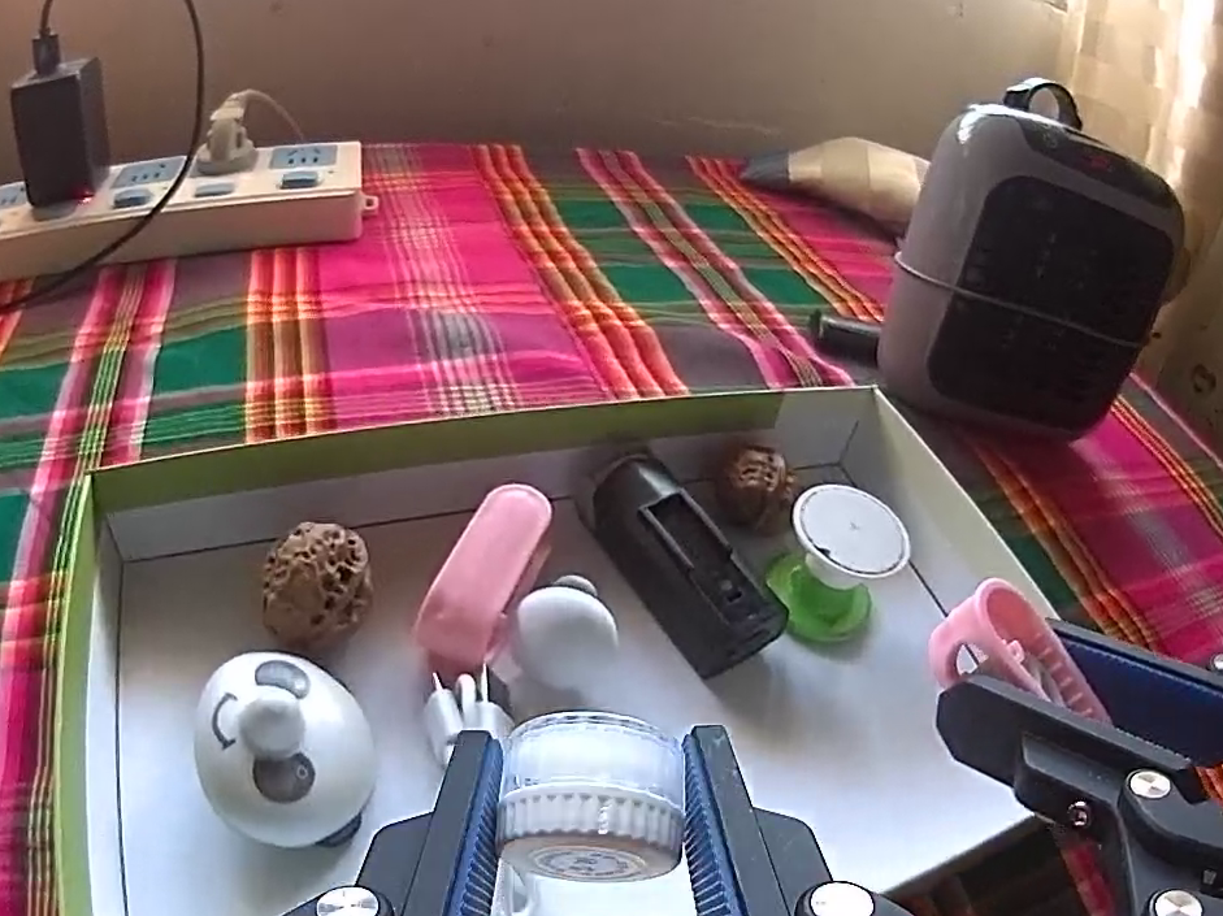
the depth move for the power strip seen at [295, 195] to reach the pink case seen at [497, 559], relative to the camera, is closer
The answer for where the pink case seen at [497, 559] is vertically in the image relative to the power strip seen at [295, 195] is down.
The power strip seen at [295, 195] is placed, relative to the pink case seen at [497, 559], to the left in this shot.
